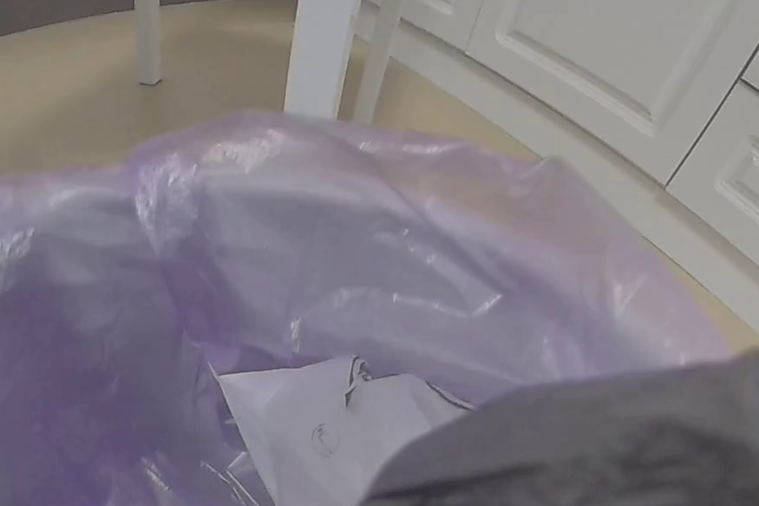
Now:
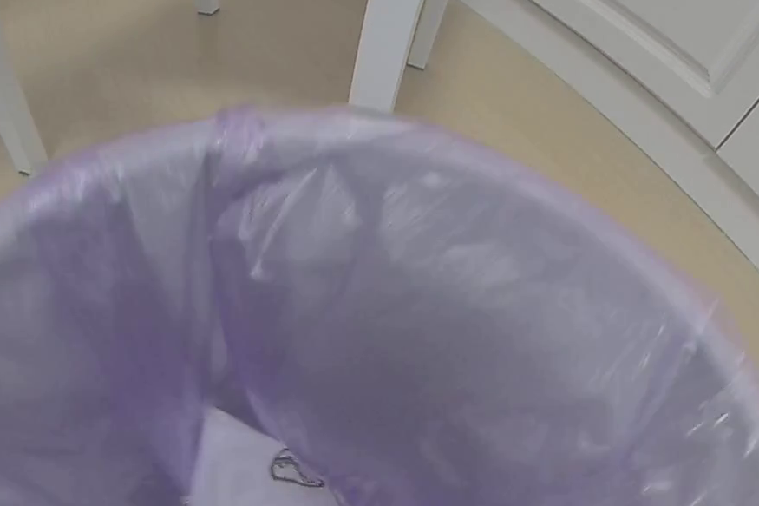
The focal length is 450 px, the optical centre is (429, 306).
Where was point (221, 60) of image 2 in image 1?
[161, 130]
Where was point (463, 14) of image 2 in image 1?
[404, 75]
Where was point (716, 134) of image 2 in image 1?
[664, 171]
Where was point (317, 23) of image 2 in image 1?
[258, 91]
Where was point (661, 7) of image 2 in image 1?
[597, 52]
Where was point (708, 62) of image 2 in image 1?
[648, 102]
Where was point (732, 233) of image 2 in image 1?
[689, 268]
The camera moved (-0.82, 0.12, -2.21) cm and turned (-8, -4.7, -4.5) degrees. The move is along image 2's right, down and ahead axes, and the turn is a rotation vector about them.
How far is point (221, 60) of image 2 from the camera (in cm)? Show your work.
In image 1: (161, 130)
Lens distortion: too large to triangulate
Estimated depth ≈ 49.6 cm
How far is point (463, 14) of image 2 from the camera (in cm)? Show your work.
In image 1: (404, 75)
Lens distortion: too large to triangulate
Estimated depth ≈ 74.0 cm
